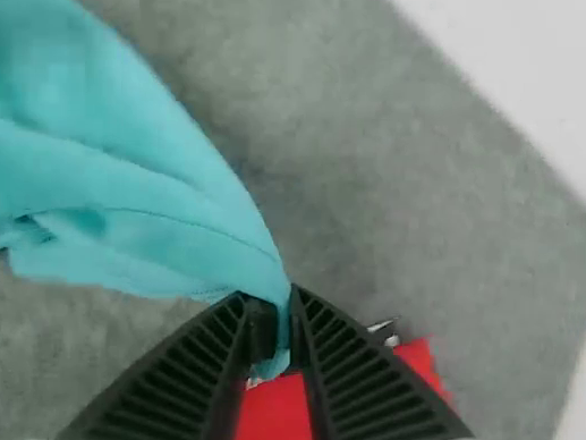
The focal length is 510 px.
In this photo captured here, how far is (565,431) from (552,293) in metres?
0.14

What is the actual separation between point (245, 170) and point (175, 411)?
0.28 m

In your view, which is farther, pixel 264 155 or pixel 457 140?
pixel 457 140

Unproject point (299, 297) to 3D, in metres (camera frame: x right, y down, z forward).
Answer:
(0.002, 0.019, 0.128)

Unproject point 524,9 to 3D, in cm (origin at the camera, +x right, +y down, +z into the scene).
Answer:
(19.0, -17.3, 41.1)

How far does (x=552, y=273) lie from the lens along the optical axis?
517 millimetres

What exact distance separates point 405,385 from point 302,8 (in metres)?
0.35

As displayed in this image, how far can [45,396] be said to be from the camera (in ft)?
0.96

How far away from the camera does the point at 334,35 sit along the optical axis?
403 mm

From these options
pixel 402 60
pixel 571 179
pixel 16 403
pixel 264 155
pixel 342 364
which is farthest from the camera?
pixel 571 179

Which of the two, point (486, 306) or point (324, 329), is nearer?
point (324, 329)

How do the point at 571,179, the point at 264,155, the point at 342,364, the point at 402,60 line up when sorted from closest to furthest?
the point at 342,364, the point at 264,155, the point at 402,60, the point at 571,179

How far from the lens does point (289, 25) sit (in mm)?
383

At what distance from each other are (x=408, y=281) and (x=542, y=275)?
0.586 ft

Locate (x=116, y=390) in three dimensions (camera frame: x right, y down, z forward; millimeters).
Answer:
(-30, 29, 90)

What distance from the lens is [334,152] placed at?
0.40 metres

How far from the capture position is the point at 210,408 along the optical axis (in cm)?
9.0

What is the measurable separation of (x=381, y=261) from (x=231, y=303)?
29.8 centimetres

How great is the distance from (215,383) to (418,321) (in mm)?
353

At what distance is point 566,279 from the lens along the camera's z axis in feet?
1.73

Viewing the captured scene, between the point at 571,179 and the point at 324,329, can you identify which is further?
the point at 571,179

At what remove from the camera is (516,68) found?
45.6 centimetres

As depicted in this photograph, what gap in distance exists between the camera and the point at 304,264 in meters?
0.38
